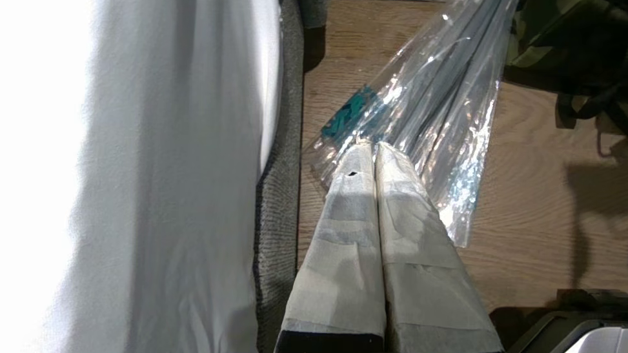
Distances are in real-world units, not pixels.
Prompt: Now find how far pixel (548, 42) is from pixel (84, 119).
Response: Around 0.613 m.

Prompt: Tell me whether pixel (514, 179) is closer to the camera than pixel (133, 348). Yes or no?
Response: No.

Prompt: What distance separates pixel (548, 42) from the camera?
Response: Around 0.574 m.

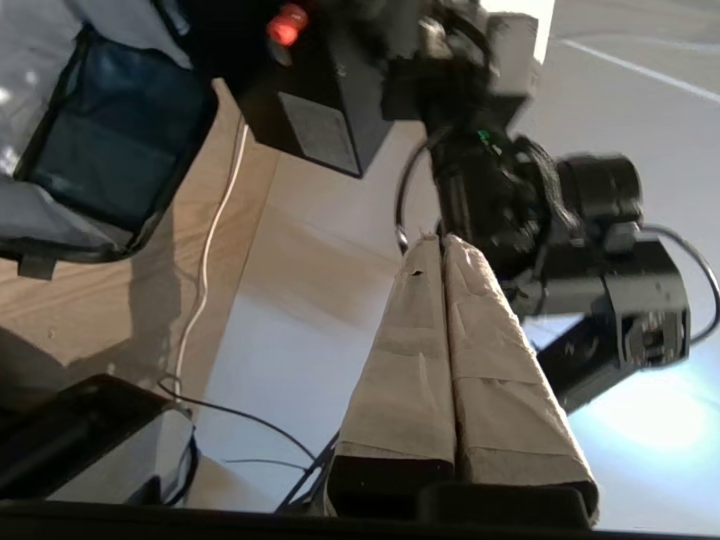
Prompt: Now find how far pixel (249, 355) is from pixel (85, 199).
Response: Around 0.622 m.

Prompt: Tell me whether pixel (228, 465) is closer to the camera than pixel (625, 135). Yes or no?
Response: No.

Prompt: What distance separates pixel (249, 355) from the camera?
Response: Around 1.049 m.

